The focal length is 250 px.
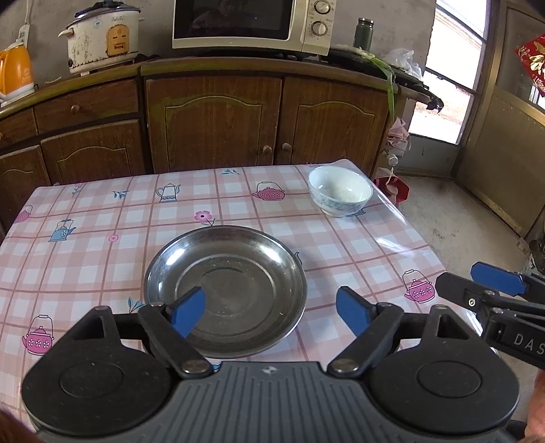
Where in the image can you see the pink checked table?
[85, 239]

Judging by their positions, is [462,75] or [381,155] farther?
[462,75]

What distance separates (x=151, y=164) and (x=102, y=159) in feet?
0.522

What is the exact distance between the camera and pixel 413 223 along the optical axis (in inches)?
49.54

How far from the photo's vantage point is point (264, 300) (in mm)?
331

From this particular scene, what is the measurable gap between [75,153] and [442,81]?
6.980ft

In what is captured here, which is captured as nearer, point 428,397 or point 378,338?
point 428,397

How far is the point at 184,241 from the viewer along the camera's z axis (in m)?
0.362

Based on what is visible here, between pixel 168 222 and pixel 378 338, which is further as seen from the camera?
pixel 168 222

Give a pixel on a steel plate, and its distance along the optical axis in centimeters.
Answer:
[227, 290], 33.5 centimeters

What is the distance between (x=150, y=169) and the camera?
27.70 inches

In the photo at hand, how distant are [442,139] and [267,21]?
5.908ft

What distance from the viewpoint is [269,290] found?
1.124ft

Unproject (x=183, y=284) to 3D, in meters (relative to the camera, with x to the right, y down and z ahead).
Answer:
(-0.121, 0.071, 0.332)

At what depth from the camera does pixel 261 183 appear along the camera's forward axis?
54.4 centimetres

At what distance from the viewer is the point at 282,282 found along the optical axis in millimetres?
346

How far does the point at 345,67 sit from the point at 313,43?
154 mm

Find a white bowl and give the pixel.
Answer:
(341, 194)

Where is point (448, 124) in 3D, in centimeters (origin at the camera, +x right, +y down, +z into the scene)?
(142.9, -87.2, 155.0)

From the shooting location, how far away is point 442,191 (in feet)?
5.331
